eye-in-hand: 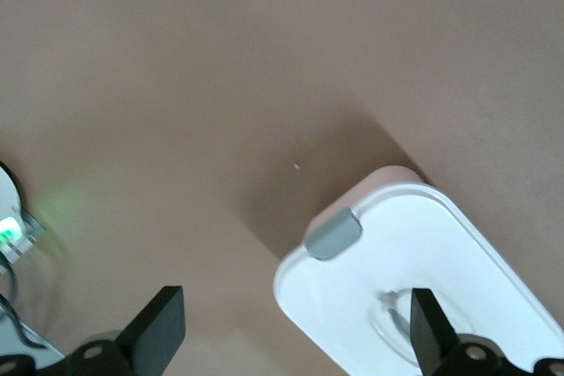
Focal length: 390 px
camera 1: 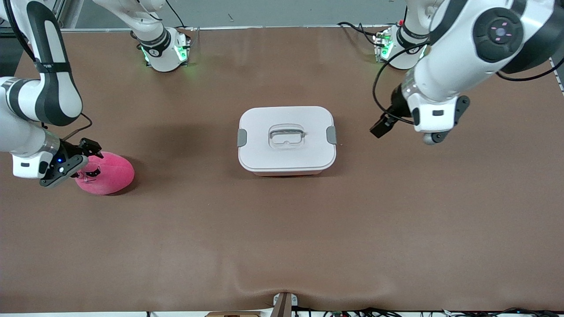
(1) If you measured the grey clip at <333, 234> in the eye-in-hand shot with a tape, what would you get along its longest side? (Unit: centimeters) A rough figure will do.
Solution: 7 cm
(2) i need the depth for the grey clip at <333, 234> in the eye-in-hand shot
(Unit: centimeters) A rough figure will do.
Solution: 41 cm
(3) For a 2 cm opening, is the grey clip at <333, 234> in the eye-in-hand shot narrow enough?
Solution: no
